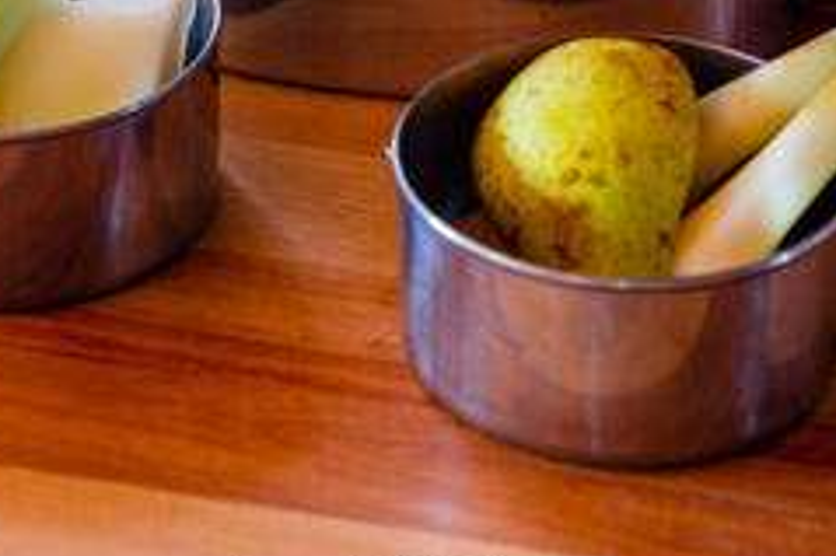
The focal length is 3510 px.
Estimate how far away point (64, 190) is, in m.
0.758
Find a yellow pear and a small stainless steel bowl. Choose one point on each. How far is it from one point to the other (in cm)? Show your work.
Yellow pear: pixel (592, 159), depth ≈ 74.2 cm
Small stainless steel bowl: pixel (606, 326), depth ≈ 71.2 cm
Difference across the image ≈ 3.1 cm
Depth difference = 74.2 − 71.2 = 3.0 cm
Total distance = √(difference across the image² + depth difference²) = √(3.1² + 3.0²) = 4.3 cm
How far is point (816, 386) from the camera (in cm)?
74.6
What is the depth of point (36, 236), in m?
0.763
